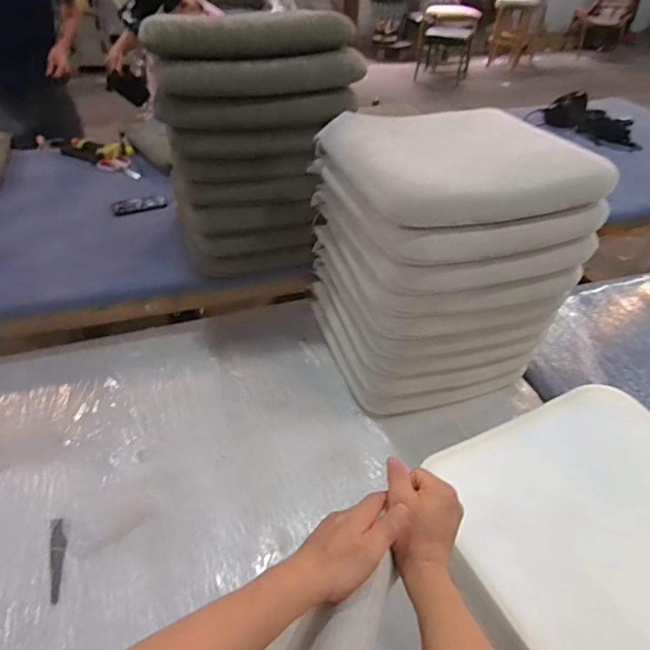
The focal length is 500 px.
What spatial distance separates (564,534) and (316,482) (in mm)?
466

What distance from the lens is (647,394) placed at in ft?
3.947

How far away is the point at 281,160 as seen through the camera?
1140mm

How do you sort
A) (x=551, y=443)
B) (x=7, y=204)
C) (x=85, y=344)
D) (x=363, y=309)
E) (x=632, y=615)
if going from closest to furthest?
(x=632, y=615) → (x=551, y=443) → (x=363, y=309) → (x=85, y=344) → (x=7, y=204)

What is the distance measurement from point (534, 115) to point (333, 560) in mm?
2418

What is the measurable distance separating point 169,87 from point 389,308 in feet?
2.004

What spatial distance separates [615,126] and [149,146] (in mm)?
1968

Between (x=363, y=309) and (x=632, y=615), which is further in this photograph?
(x=363, y=309)

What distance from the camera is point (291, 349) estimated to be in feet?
4.257

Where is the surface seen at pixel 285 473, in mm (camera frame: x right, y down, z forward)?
(-82, 309, 1016)

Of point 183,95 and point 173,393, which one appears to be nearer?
point 183,95

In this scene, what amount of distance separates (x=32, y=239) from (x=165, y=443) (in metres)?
0.827

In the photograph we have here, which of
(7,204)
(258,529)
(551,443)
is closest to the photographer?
(551,443)

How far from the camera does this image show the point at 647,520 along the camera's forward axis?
2.184 feet

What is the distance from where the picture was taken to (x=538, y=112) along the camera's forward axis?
2322mm

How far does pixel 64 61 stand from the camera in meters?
1.986

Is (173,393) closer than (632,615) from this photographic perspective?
No

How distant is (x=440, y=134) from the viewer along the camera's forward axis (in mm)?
960

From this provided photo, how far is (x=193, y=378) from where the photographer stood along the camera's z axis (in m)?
1.224

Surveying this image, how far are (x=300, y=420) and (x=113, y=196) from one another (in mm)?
997

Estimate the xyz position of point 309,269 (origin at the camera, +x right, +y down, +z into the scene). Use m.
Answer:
(-0.042, -0.153, 1.378)

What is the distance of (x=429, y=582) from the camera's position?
1.542 feet

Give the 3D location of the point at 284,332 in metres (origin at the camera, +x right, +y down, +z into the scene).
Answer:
(-0.109, 0.021, 1.342)
